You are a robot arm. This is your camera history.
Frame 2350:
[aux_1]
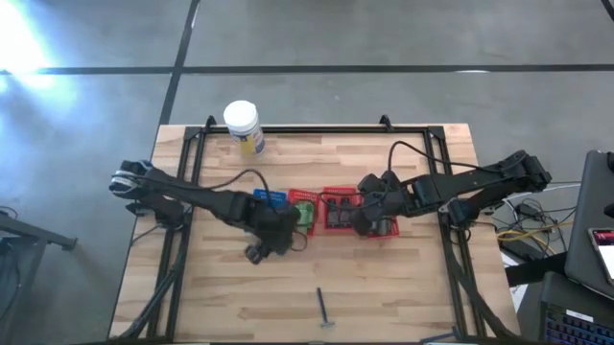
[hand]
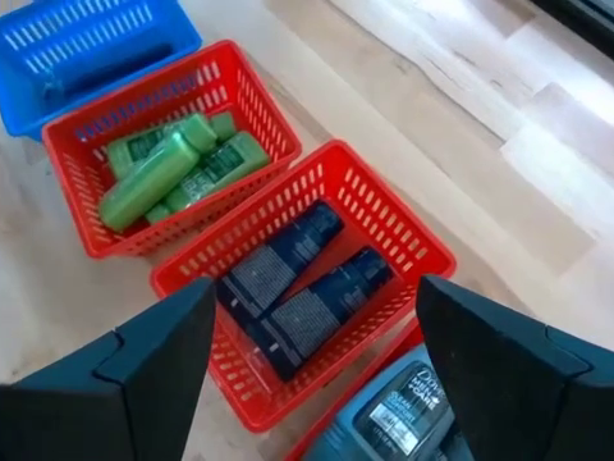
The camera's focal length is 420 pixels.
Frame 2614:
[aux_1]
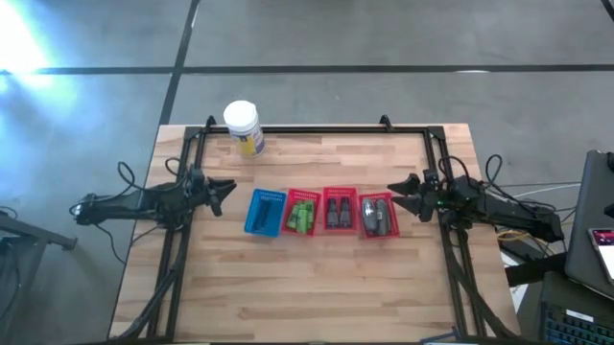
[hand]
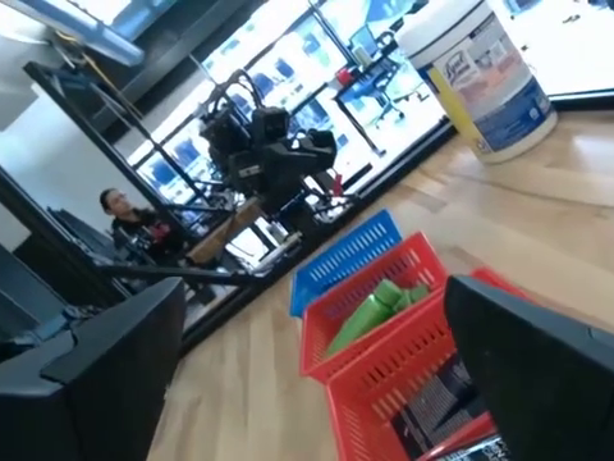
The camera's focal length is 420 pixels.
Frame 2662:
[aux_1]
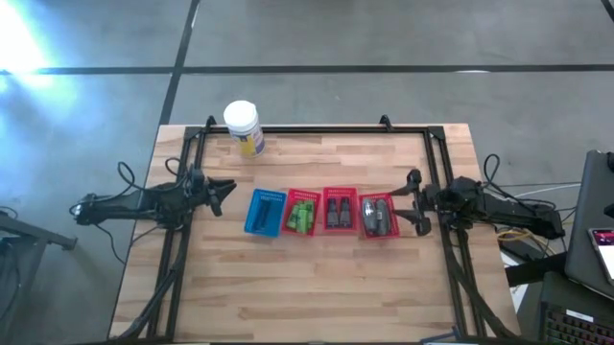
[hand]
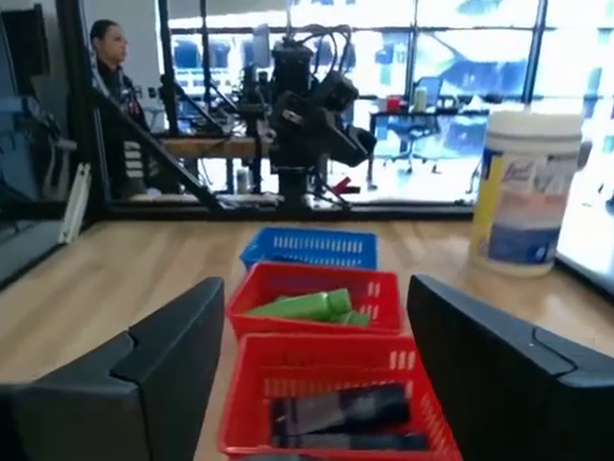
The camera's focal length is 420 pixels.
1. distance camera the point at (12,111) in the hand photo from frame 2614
4.03 m
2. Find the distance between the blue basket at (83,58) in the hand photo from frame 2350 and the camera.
0.36 m
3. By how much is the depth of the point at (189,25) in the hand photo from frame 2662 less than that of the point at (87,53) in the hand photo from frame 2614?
0.73 m
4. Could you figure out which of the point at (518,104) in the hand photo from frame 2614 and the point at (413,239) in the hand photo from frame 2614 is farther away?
the point at (518,104) in the hand photo from frame 2614
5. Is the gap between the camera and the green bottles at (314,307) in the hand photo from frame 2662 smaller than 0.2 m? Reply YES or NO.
NO
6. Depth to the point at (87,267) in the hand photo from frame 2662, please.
0.57 m
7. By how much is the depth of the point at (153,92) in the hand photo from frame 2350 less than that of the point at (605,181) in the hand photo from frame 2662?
3.61 m
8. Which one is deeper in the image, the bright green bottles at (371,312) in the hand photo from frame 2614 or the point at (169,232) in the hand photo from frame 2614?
the point at (169,232) in the hand photo from frame 2614
